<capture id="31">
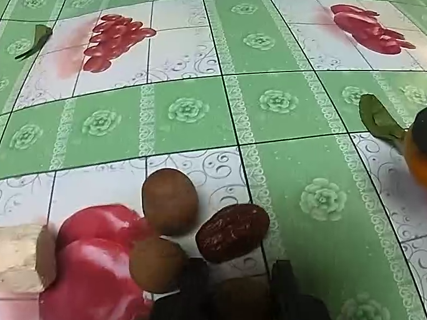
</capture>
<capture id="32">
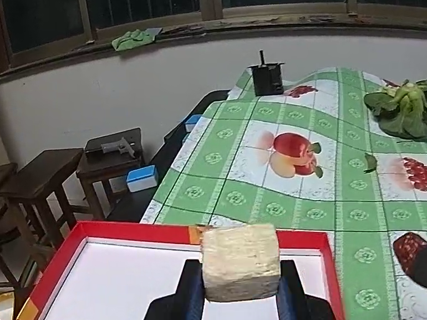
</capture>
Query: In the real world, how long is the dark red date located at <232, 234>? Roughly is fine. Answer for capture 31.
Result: From one end to the other, the dark red date located at <232, 234> is roughly 3 centimetres.
